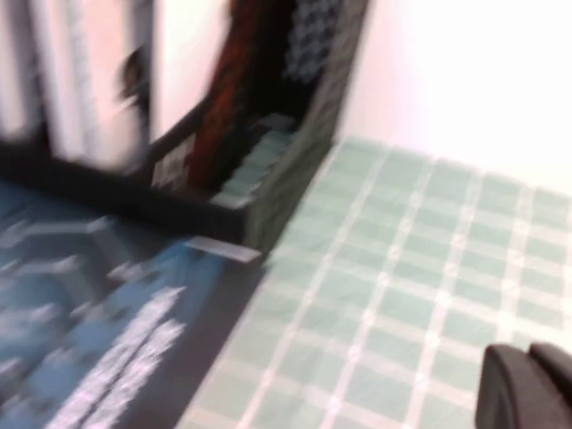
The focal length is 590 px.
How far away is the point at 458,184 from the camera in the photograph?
565 millimetres

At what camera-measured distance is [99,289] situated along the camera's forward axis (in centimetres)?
34.3

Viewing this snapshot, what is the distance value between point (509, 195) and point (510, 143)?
0.05 meters

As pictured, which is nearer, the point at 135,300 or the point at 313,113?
the point at 135,300

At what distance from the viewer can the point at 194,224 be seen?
38.2cm

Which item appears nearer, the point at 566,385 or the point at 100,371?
the point at 566,385

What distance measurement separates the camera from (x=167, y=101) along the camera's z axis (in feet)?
1.32

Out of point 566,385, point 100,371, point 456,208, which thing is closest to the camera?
point 566,385

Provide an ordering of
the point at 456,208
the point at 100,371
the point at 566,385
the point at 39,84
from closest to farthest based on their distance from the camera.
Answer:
the point at 566,385 → the point at 100,371 → the point at 39,84 → the point at 456,208

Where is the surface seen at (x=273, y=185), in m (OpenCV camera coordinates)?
(-0.009, -0.019, 0.396)

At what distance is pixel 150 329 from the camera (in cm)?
32.2

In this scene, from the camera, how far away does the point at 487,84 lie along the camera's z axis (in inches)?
21.03

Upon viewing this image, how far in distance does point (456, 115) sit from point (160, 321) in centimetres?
36.1

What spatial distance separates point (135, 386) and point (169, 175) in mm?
177

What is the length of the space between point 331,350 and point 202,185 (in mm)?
181

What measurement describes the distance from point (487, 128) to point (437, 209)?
0.10 meters

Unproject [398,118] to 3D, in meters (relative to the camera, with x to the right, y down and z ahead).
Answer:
(0.110, -0.094, 0.581)

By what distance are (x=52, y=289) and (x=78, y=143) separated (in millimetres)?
106

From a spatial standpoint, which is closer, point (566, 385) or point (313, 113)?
point (566, 385)

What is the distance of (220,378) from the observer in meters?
0.37

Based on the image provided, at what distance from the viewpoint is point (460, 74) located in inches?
21.16

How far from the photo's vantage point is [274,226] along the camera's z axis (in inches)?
17.50

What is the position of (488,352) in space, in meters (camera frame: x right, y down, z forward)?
(0.038, 0.026, 0.110)
